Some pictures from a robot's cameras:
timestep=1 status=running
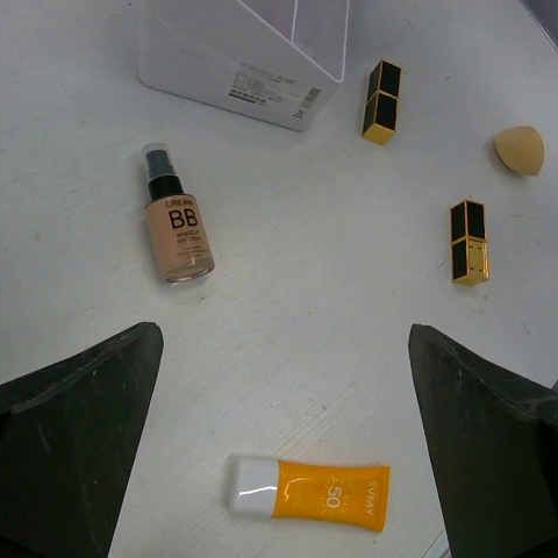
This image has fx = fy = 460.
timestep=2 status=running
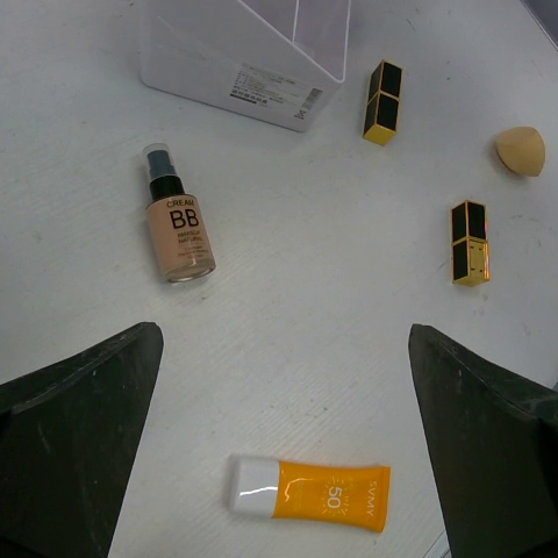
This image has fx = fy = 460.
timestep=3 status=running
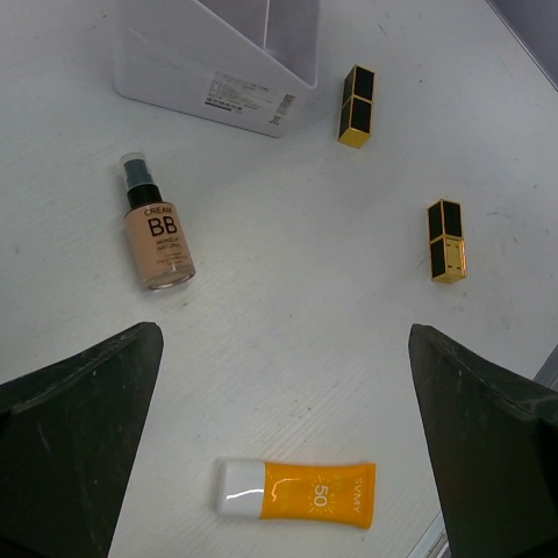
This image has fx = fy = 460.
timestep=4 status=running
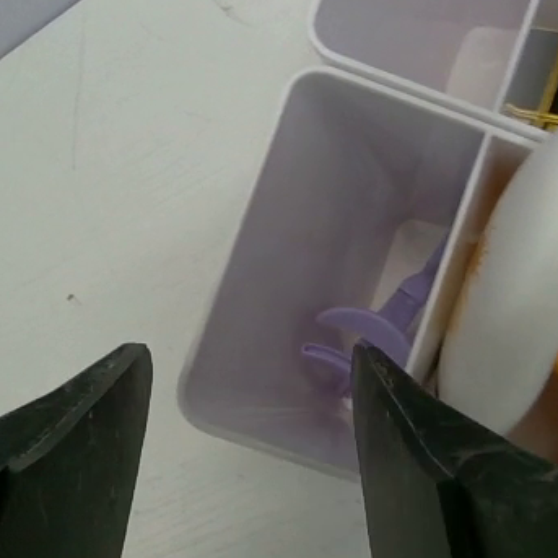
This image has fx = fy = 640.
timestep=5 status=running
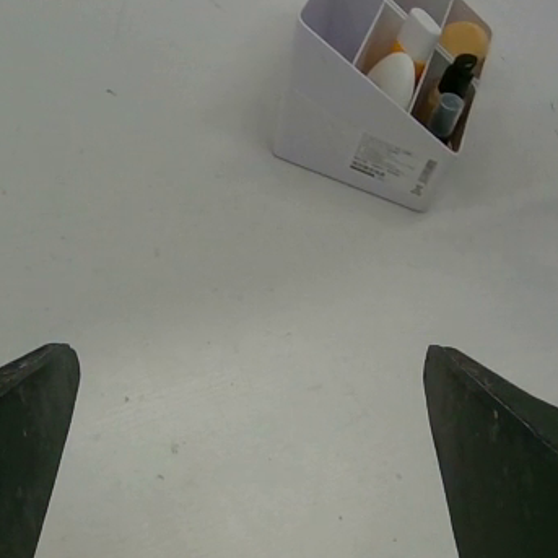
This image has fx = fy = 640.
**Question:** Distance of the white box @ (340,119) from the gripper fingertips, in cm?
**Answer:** 37.6

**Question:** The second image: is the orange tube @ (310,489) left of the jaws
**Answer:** no

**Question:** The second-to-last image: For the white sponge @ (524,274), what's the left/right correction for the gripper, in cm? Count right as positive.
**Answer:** +5.8

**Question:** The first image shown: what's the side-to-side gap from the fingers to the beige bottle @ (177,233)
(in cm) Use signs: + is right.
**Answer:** -7.5

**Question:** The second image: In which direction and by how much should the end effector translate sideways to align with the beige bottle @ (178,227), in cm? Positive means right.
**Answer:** -7.5

